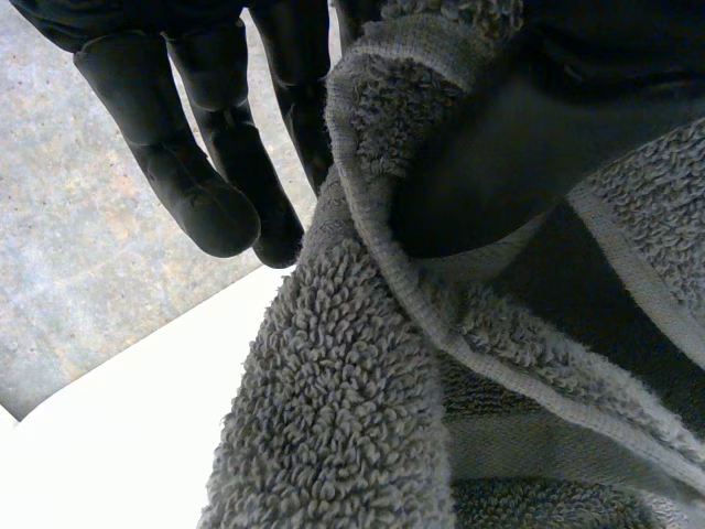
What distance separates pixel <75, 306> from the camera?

about 58.7 cm

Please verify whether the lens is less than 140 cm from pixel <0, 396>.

yes

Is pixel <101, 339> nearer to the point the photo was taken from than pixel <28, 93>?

no

